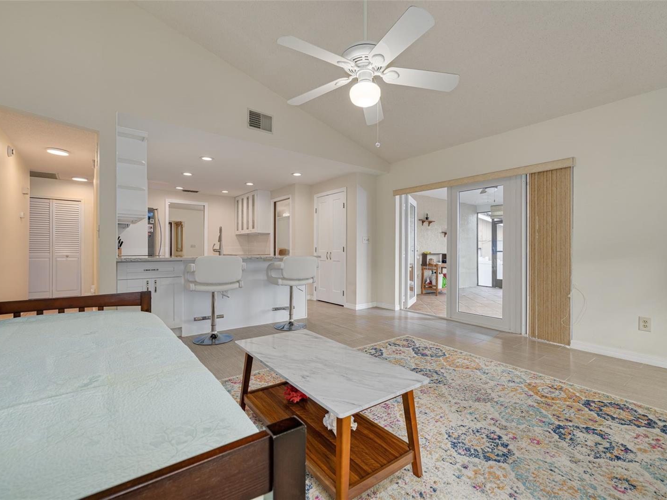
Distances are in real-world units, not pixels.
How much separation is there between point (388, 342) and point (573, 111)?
3.11m

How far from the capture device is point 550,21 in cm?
237

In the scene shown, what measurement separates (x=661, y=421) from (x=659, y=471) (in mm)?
601

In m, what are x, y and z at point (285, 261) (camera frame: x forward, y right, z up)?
(3.81, -0.59, -0.14)

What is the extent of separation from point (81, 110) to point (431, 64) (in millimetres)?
3292

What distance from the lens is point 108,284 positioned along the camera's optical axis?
3.01 meters

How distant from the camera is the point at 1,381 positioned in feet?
2.87

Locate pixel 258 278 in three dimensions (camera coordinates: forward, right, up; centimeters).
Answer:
(415, -100, -38)

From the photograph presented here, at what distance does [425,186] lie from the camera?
4641 millimetres

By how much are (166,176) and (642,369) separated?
6.78 m

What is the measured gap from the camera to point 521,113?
132 inches

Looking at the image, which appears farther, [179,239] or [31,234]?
[179,239]

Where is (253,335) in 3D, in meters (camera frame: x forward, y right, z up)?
(3.63, -0.94, -1.00)

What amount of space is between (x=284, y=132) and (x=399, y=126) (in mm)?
1545

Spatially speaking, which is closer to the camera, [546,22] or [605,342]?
[546,22]

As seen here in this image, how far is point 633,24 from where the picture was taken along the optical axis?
2.24 m

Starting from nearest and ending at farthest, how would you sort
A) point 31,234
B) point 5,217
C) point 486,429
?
1. point 486,429
2. point 5,217
3. point 31,234

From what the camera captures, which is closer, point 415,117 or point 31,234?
point 415,117

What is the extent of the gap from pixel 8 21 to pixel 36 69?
1.16ft

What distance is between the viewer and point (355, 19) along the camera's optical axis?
9.04 ft

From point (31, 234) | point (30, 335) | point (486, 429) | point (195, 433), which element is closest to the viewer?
point (195, 433)

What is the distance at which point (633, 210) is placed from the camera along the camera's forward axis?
283cm

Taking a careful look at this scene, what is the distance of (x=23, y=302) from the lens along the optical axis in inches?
73.1
